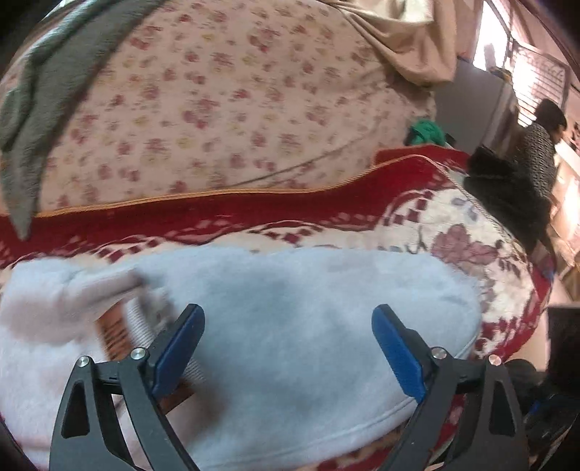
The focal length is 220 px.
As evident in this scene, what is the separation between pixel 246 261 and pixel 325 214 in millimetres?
258

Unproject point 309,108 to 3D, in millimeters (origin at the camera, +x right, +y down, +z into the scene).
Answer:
(46, -301, 426)

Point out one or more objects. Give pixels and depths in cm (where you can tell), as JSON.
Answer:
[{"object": "pants", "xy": [290, 326], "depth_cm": 16.8}, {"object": "grey garment", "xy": [36, 109]}, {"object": "green cloth", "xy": [428, 132], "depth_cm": 51.2}, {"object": "person", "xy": [540, 152]}, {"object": "pink floral quilt", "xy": [218, 101], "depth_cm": 34.3}]

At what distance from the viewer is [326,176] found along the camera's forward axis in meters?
0.461

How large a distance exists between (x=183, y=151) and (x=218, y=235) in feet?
0.570

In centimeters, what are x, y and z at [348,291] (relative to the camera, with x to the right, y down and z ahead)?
(5.8, 4.5, 20.7)

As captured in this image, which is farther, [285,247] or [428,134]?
[428,134]

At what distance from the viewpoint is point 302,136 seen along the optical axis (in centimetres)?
42.1

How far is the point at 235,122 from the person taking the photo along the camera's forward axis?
36.6 centimetres

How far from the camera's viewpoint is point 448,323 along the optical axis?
0.177 m

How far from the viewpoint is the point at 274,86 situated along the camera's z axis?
38.3cm

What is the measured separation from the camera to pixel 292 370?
14.5cm

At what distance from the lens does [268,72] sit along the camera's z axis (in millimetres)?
361

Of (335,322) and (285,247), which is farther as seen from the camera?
(285,247)

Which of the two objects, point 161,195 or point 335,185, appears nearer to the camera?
point 161,195

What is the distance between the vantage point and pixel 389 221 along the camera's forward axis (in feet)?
1.366

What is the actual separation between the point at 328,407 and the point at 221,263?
15.7 cm

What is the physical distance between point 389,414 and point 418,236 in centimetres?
33.7
